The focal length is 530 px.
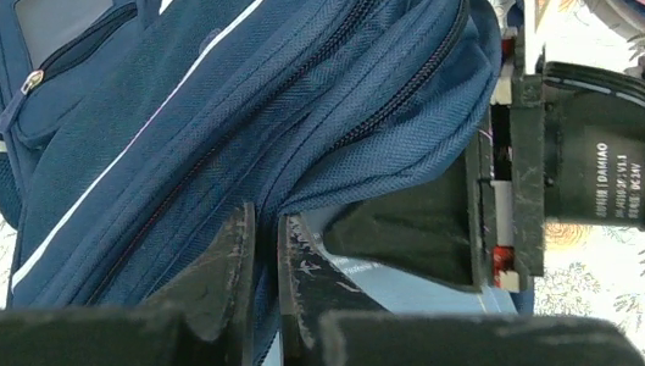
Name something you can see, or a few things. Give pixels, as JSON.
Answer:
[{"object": "student bag", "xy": [221, 61]}]

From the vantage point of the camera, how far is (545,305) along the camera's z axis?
35.7cm

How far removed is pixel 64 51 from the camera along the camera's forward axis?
36.3cm

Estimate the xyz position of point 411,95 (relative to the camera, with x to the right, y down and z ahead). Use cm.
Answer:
(2.3, -2.3, 13.9)

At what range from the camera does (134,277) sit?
0.500 ft

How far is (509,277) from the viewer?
0.684 ft

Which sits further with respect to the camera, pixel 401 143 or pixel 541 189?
pixel 541 189

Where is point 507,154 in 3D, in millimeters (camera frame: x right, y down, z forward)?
(67, -11, 197)

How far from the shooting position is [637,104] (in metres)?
0.190

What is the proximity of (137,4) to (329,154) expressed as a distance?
27.3cm

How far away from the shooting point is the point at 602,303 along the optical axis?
352 mm

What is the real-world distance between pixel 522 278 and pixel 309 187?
0.108m

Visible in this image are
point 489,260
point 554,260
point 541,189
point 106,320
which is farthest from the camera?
point 554,260

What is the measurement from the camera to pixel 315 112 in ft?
0.444

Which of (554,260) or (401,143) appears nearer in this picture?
(401,143)

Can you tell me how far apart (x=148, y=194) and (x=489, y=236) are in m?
0.129

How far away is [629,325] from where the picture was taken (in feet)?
1.142

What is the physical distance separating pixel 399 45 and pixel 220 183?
59mm
